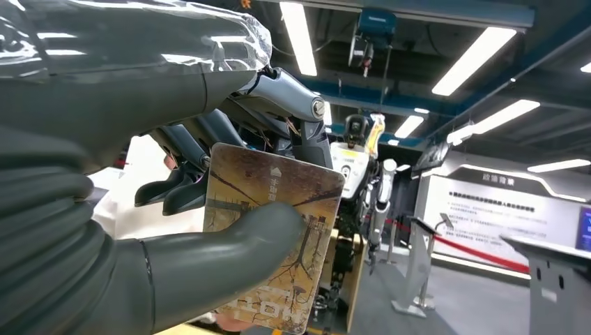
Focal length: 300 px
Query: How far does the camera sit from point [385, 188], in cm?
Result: ~204 centimetres
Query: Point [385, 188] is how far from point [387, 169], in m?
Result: ~0.13 metres
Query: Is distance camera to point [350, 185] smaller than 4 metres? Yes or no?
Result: Yes
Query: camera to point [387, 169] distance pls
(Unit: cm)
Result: ~204 centimetres
